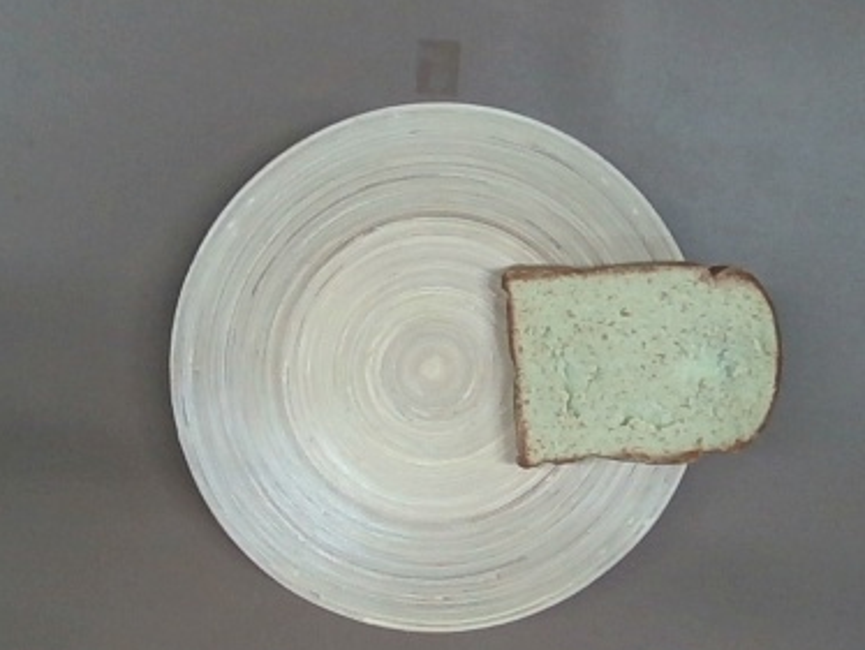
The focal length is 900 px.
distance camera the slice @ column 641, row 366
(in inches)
Estimated at 19.0 in.
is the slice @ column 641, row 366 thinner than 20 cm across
Yes.
